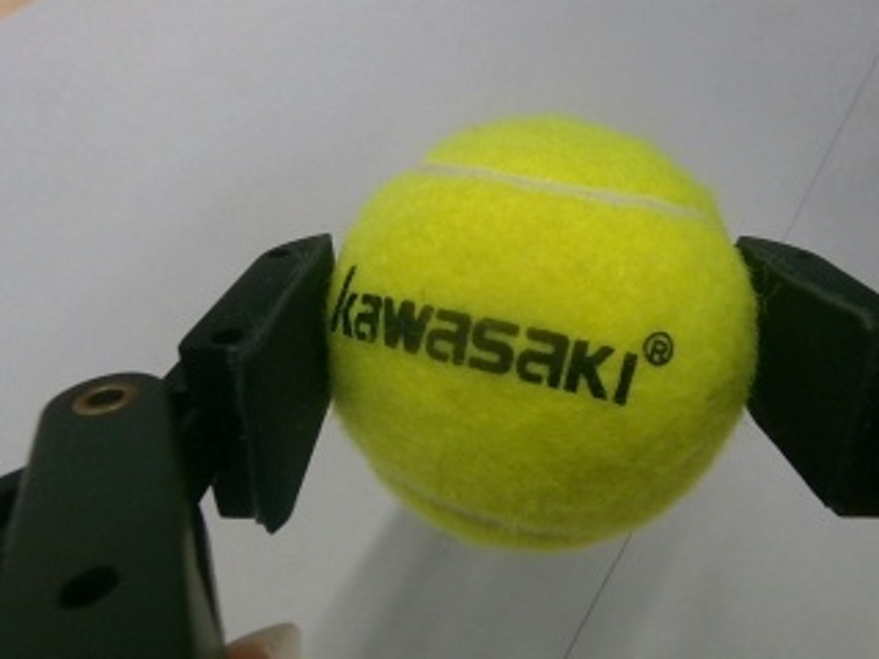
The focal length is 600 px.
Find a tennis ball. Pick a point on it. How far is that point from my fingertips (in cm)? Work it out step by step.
Where the fingertips would meet: at (520, 303), depth ≈ 10.8 cm
Tennis ball: at (545, 341), depth ≈ 8.3 cm
Forward = object depth - fingertip depth = 8.3 - 10.8 = -2.5 cm
Right of the fingertips ≈ 0.2 cm
Down from the fingertips ≈ 0.6 cm
Distance = √(forward² + right² + down²) = √((-2.5)² + 0.2² + 0.6²) = 2.6 cm
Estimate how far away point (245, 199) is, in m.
0.200
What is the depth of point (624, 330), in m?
0.083
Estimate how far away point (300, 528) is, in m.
0.154
